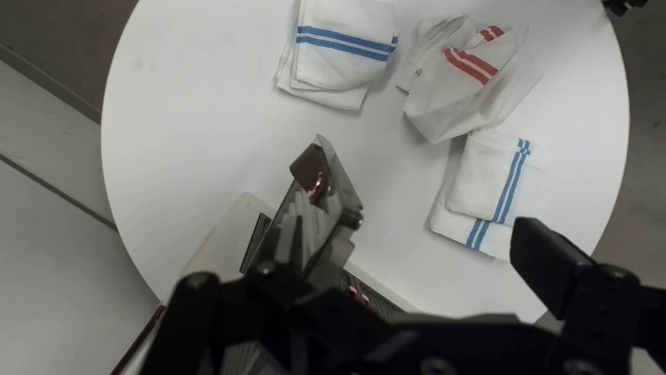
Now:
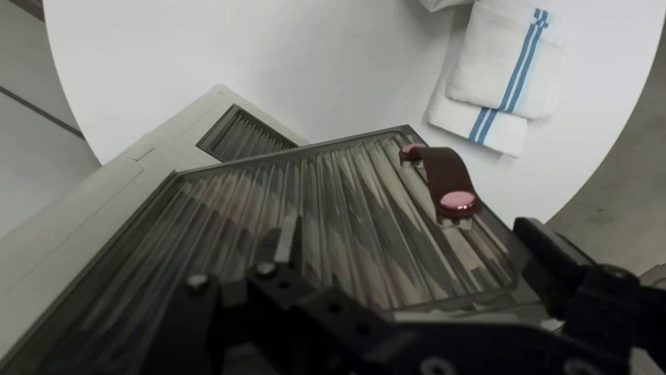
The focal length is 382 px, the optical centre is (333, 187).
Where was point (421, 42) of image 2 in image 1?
[423, 162]
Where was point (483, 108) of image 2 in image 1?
[477, 219]
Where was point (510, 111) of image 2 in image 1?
[501, 222]
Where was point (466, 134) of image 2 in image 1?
[463, 241]
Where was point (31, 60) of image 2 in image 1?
[64, 149]
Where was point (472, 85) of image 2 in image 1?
[468, 200]
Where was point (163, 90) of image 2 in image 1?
[196, 197]
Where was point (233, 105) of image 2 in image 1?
[260, 214]
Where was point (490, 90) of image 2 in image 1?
[483, 205]
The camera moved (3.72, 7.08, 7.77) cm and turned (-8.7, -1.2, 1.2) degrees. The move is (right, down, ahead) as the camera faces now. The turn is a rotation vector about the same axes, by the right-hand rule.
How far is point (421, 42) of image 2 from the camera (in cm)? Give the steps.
Same point in image 1: (423, 162)
Lens distortion: small
Without the rotation = (423, 162) rotated by (8.7, 1.2, -1.2) degrees = (432, 100)
Disparity in y = 100 - 42 = 58 px
Pixels from centre = 100 - 187 = -87 px
Depth = (focal length * move down - pixels from centre * move ahead) / disparity = (382 * 7.08 - (-87) * 7.77) / 58 = (2704.56 - (-675.99)) / 58 = 3380.55 / 58 = 58.3 cm
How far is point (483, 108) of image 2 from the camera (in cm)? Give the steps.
Same point in image 1: (477, 219)
Lens distortion: small
Without the rotation = (477, 219) rotated by (8.7, 1.2, -1.2) degrees = (486, 158)
Disparity in y = 158 - 108 = 50 px
Pixels from centre = 158 - 187 = -29 px
Depth = (focal length * move down - pixels from centre * move ahead) / disparity = (382 * 7.08 - (-29) * 7.77) / 50 = (2704.56 - (-225.33)) / 50 = 2929.89 / 50 = 58.6 cm
